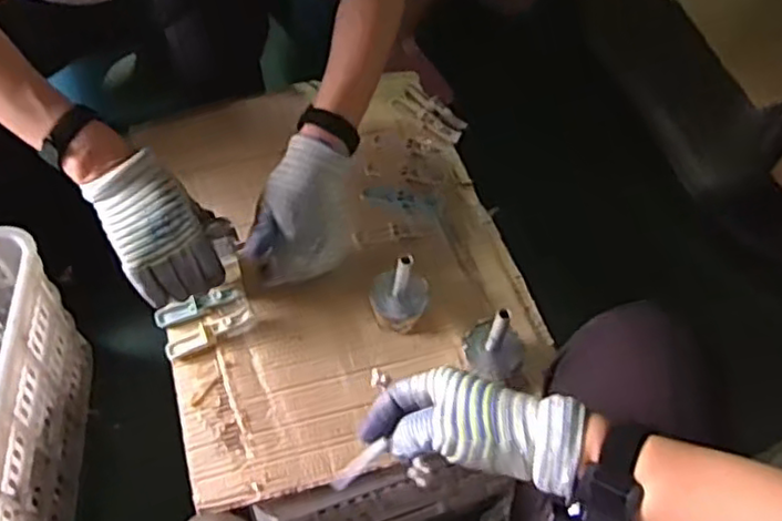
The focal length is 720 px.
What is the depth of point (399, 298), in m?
0.746
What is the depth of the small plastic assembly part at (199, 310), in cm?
81.1
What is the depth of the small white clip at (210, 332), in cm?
79.2
